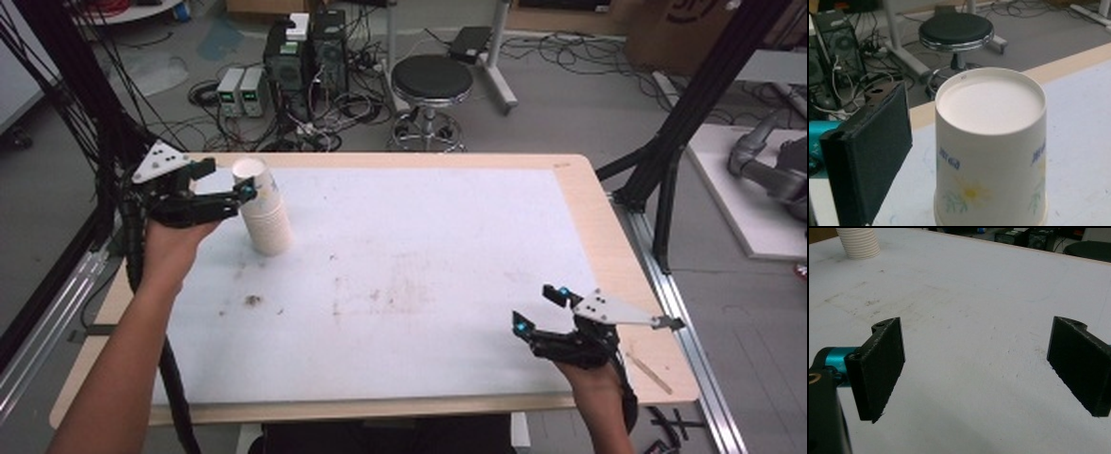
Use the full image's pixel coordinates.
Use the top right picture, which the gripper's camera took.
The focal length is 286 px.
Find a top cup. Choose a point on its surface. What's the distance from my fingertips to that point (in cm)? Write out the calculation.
Where the fingertips would meet: pixel (1017, 113), depth ≈ 11.4 cm
Top cup: pixel (990, 134), depth ≈ 11.9 cm
Ahead = object depth − fingertip depth = 11.9 − 11.4 = 0.5 cm
Right of the fingertips ≈ -1.0 cm
Down from the fingertips ≈ 0.9 cm
Straight-line distance = √(ahead² + right² + down²) = √(0.5² + (-1.0)² + 0.9²) = 1.4 cm
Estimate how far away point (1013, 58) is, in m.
1.862
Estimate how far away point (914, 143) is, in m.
0.371
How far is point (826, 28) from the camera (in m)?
1.394
